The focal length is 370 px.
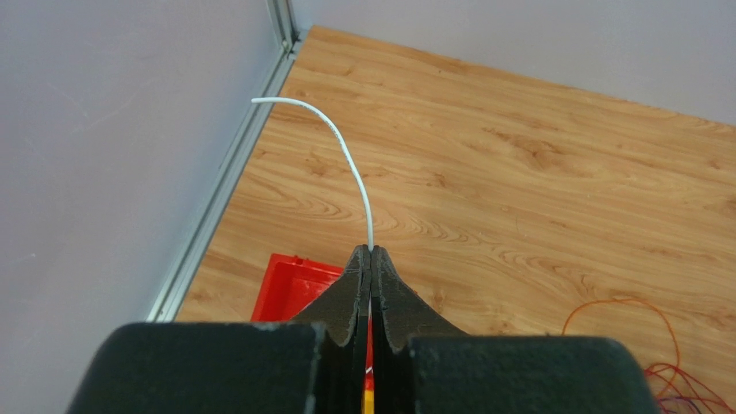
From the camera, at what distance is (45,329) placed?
361 mm

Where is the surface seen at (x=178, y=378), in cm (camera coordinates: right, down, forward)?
(-1.6, 1.4, 3.0)

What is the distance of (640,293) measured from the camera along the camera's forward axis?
19.99 inches

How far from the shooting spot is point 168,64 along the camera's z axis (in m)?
0.429

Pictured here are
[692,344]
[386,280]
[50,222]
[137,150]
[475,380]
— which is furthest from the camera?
[692,344]

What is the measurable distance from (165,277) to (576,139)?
0.655m

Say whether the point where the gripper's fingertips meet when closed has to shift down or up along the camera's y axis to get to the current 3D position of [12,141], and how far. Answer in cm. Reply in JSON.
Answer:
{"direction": "up", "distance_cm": 7.3}

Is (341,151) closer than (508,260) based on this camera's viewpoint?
No

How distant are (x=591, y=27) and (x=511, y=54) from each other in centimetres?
11.9

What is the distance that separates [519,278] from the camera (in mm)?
511

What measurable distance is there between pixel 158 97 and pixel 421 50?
0.435 m

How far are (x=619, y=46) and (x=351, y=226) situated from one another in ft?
1.567

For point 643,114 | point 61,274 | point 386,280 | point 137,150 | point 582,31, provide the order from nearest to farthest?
point 386,280 → point 61,274 → point 137,150 → point 582,31 → point 643,114

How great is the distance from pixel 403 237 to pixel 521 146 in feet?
0.806

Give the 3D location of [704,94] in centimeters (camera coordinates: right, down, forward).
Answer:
(52.1, -18.2, 58.1)

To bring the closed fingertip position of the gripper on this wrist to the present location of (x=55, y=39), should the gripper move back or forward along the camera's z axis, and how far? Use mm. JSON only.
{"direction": "forward", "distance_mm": 151}

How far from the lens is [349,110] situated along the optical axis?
1.994 feet

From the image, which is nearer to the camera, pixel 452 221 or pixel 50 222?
pixel 50 222

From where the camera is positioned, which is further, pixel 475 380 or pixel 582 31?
pixel 582 31

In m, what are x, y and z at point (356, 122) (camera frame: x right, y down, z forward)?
(-0.027, -0.142, 0.599)

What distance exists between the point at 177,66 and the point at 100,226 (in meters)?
0.204

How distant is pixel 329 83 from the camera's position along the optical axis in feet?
2.058

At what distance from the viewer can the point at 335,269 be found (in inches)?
17.05

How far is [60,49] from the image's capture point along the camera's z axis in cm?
30.5

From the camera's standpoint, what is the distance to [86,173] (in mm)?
360

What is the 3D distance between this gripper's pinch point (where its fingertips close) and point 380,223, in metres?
0.387

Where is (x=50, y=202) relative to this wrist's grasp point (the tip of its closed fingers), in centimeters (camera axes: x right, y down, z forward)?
(-29.0, -2.6, 18.3)
